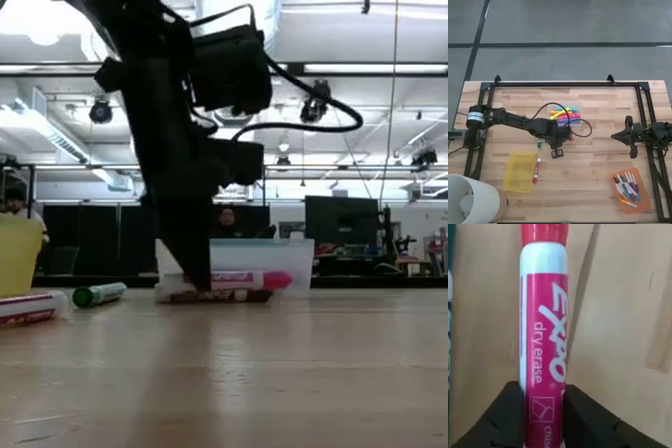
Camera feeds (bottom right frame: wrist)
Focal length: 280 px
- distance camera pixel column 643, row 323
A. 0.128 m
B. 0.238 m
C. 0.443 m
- A. 0.128 m
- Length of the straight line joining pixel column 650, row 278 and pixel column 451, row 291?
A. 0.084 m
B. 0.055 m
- A. 0.084 m
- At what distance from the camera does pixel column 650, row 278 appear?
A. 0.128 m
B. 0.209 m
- A. 0.128 m
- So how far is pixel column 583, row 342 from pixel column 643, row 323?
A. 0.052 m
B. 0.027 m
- B. 0.027 m
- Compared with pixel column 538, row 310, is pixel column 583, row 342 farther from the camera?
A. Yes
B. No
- A. Yes
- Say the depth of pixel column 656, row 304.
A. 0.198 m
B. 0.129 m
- B. 0.129 m
